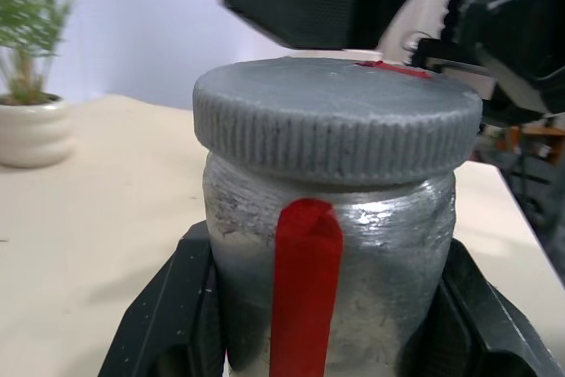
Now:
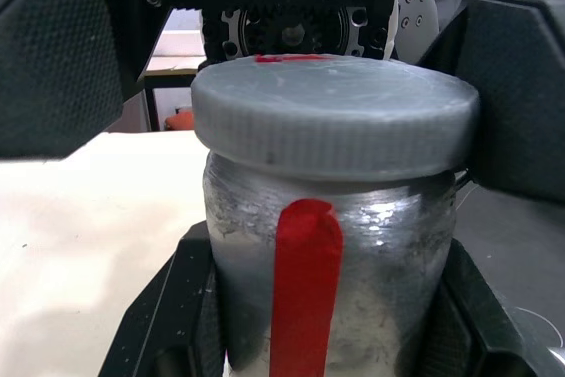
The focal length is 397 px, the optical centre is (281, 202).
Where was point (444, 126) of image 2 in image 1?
moved
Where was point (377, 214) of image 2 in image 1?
moved
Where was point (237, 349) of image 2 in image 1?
on the gripper
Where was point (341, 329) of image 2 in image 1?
moved
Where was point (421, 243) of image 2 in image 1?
on the gripper
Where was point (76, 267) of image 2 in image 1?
hidden
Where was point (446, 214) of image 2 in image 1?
on the gripper
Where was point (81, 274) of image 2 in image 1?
hidden
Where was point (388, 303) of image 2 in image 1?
on the gripper
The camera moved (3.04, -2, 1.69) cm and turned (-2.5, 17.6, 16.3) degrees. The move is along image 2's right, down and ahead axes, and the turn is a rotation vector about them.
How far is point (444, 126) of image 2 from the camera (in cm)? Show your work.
In image 1: it moved, so can't triangulate
Estimated depth ≈ 5.5 cm
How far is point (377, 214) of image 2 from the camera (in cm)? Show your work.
In image 1: it moved, so can't triangulate
Estimated depth ≈ 5.7 cm
